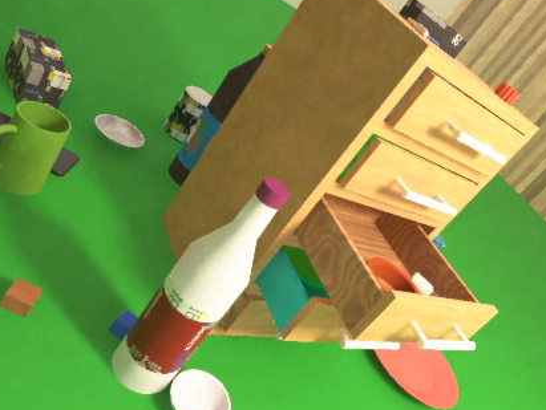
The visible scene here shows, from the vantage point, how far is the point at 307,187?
63.2 cm

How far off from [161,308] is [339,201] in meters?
0.33

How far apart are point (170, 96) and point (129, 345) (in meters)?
0.84

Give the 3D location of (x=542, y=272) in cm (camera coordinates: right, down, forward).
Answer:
(119.6, 30.0, 218.9)

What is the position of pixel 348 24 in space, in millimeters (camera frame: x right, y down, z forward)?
(94, -224, 636)

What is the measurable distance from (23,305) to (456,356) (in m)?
0.90

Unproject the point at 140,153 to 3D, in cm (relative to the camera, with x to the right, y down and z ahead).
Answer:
(-25.4, -10.0, 102.5)

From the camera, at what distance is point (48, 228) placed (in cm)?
73.8

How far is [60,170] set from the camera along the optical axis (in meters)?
0.83

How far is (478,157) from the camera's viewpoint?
68.0 centimetres

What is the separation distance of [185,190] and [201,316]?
34.3cm

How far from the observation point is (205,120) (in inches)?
37.98

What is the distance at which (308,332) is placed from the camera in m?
0.66

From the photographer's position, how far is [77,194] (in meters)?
0.83

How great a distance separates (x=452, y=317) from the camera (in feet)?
2.05

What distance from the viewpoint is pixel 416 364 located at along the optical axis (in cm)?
100.1

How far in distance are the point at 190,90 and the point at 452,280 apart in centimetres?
67.5
